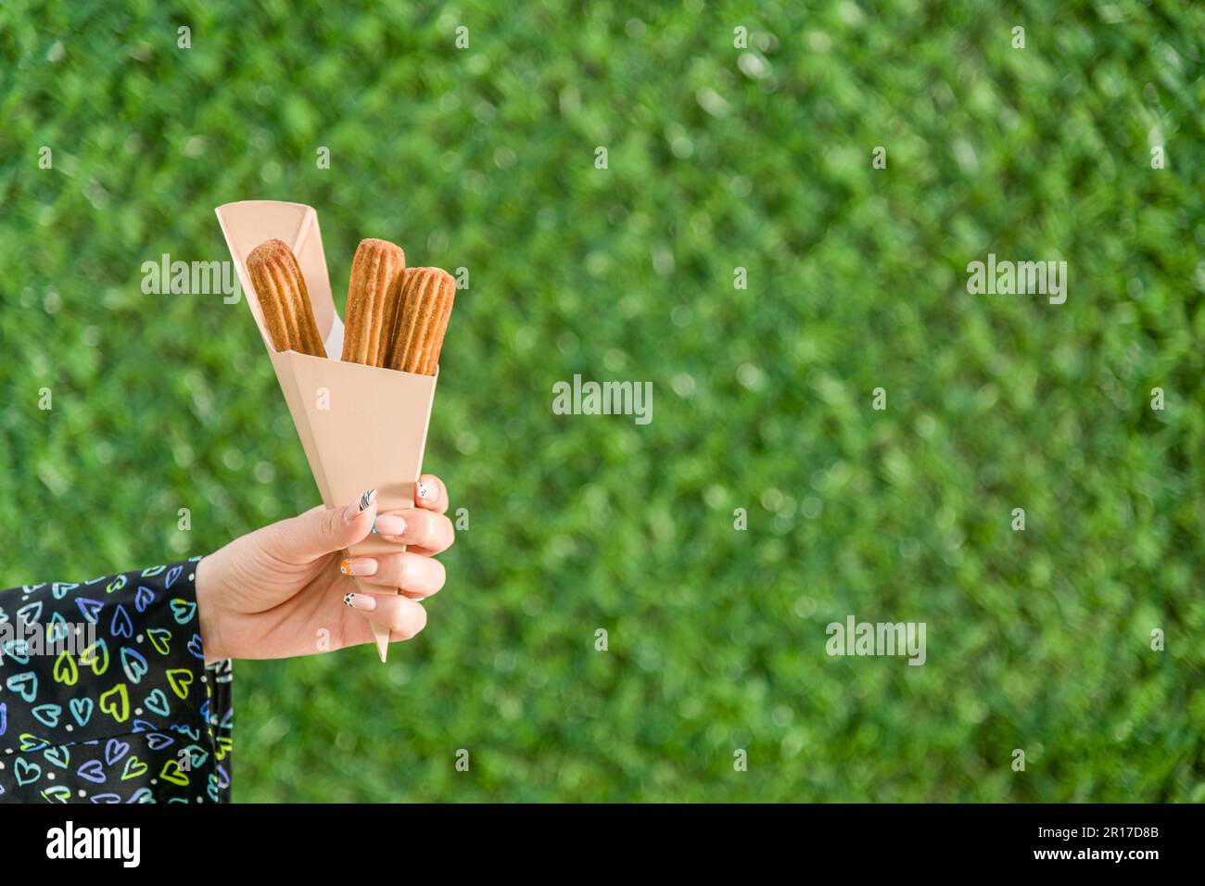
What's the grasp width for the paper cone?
About 6.6 cm

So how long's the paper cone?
About 21.0 cm

